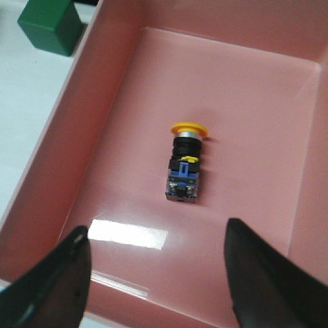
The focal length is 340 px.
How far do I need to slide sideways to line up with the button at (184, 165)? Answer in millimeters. 24 millimeters to the right.
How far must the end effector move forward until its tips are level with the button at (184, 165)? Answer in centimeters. Approximately 19.6 centimeters.
